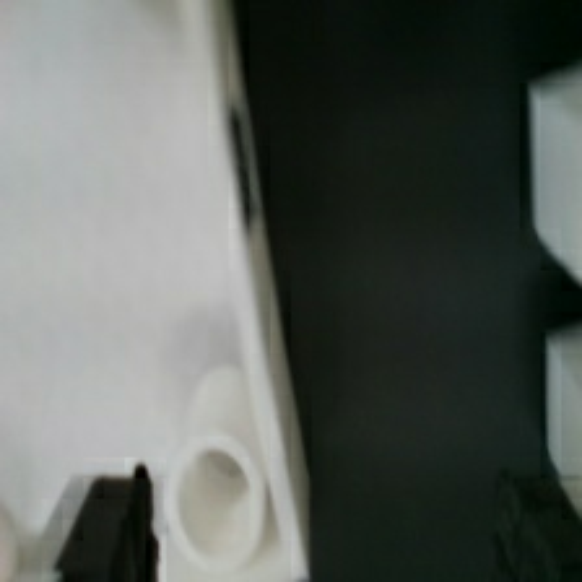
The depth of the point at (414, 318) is 0.153 meters.
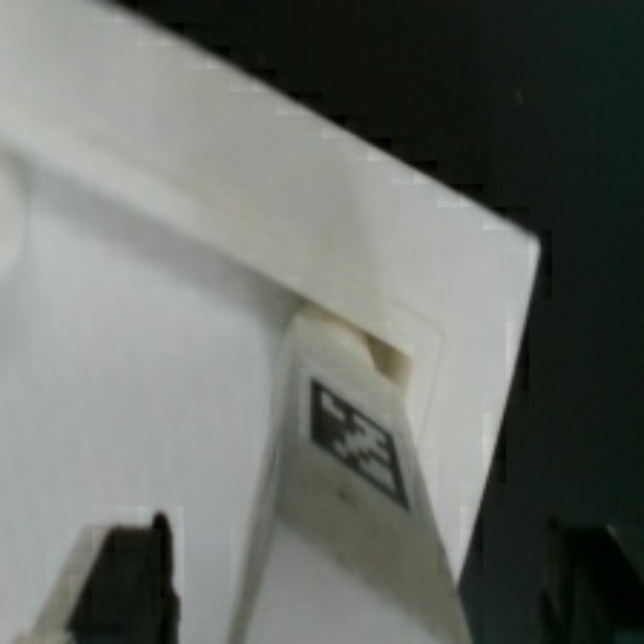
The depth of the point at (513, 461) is 0.160 meters.
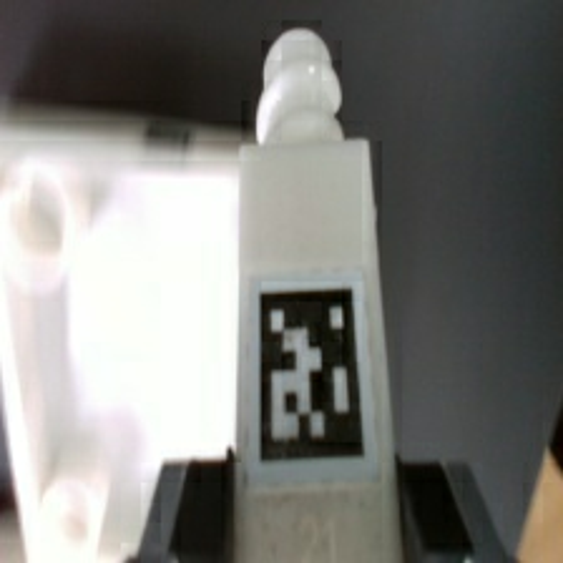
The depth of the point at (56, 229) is 0.213 meters.
